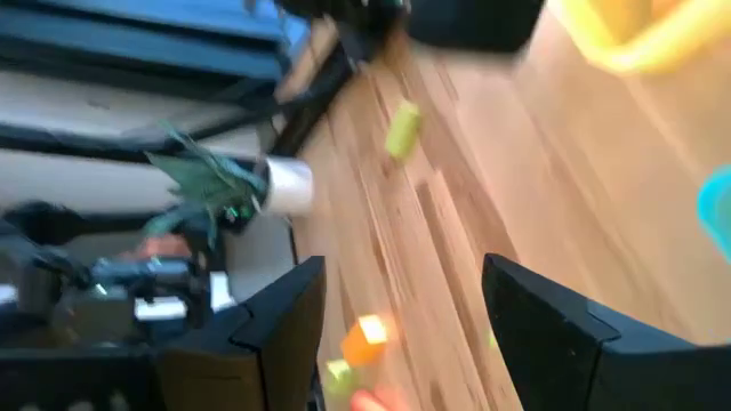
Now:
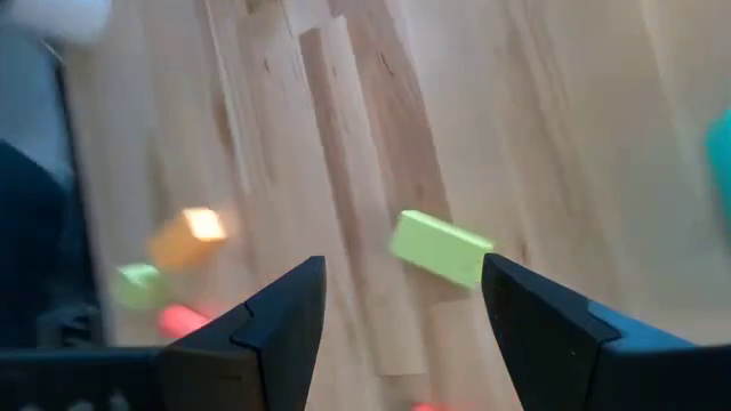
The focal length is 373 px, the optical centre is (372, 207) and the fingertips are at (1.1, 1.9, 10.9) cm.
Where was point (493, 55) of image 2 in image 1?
[546, 180]
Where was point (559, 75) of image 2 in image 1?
[600, 187]
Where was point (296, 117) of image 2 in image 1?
[421, 246]
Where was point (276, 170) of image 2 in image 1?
[415, 288]
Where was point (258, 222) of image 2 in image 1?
[408, 327]
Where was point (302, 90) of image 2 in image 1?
[423, 227]
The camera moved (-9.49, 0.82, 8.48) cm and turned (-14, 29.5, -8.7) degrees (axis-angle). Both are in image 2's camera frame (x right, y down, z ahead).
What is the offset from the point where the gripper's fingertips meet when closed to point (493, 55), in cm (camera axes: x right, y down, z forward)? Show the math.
Same point in image 1: (546, 180)
Lens distortion: small
Corrected for the turn = (546, 180) rotated by (14, -29.5, 8.7) degrees = (354, 102)
Parallax in x = 354 − 493 = -139 px
Pixels from centre = 354 − 372 = -18 px
Depth = (focal length × move right − pixels from centre × move ahead) ÷ parallax = (373 × (-9.49) − (-18) × 8.48) ÷ (-139) = (-3539.77 − (-152.64)) ÷ (-139) = -3387.13 ÷ (-139) = 24.4 cm
Right of the camera = (x − centre x) × depth ÷ focal length = (493 − 372) × 24.4 ÷ 373 = 7.9 cm
Down from the camera = (y − centre y) × depth ÷ focal length = (55 − 207) × 24.4 ÷ 373 = -9.9 cm
From the fingertips = (right, down, depth) − fingertips = (7.9, -9.9, 24.4) − (1.1, 1.9, 10.9) = (6.8, -11.8, 13.5) cm
Between the fingers? no
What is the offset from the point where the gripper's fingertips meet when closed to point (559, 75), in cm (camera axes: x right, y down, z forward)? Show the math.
Same point in image 1: (600, 187)
Lens distortion: small
Corrected for the turn = (600, 187) rotated by (14, -29.5, 8.7) degrees = (395, 119)
Parallax in x = 395 − 559 = -164 px
Pixels from centre = 395 − 372 = 23 px
Depth = (focal length × move right − pixels from centre × move ahead) ÷ parallax = (373 × (-9.49) − 23 × 8.48) ÷ (-164) = (-3539.77 − 195.04) ÷ (-164) = -3734.81 ÷ (-164) = 22.8 cm
Right of the camera = (x − centre x) × depth ÷ focal length = (559 − 372) × 22.8 ÷ 373 = 11.4 cm
Down from the camera = (y − centre y) × depth ÷ focal length = (75 − 207) × 22.8 ÷ 373 = -8.1 cm
From the fingertips = (right, down, depth) − fingertips = (11.4, -8.1, 22.8) − (1.1, 1.9, 10.9) = (10.3, -10.0, 11.9) cm
Between the fingers? no
